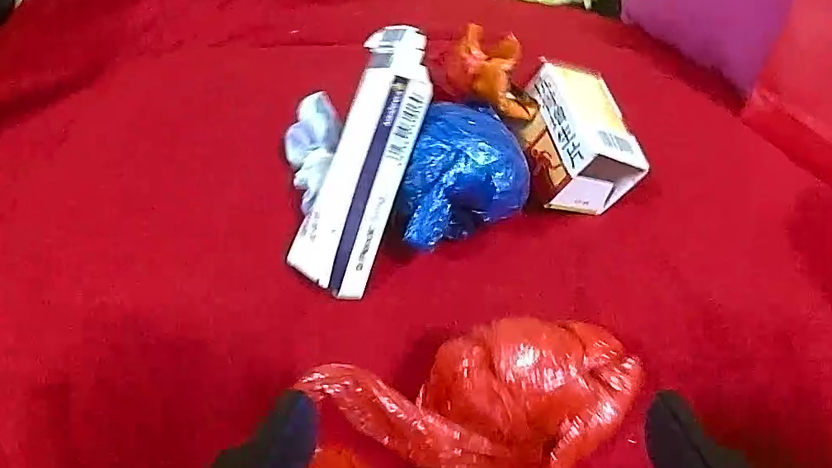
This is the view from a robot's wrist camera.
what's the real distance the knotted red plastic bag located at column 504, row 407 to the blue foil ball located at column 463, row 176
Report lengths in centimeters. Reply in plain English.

The distance from the knotted red plastic bag located at column 504, row 407 to the blue foil ball located at column 463, row 176 is 10.9 centimeters.

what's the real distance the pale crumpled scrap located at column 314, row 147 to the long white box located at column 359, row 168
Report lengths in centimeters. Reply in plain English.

The distance from the pale crumpled scrap located at column 314, row 147 to the long white box located at column 359, row 168 is 7.1 centimeters.

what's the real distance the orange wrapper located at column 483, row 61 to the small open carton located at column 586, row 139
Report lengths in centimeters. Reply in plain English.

The distance from the orange wrapper located at column 483, row 61 to the small open carton located at column 586, row 139 is 7.6 centimeters.

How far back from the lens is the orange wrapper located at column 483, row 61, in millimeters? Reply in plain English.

Measured from the camera, the orange wrapper located at column 483, row 61 is 268 millimeters away.

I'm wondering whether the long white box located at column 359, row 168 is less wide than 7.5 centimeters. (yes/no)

yes

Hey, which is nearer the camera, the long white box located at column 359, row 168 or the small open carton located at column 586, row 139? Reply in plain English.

Of the long white box located at column 359, row 168 and the small open carton located at column 586, row 139, the camera is closer to the long white box.

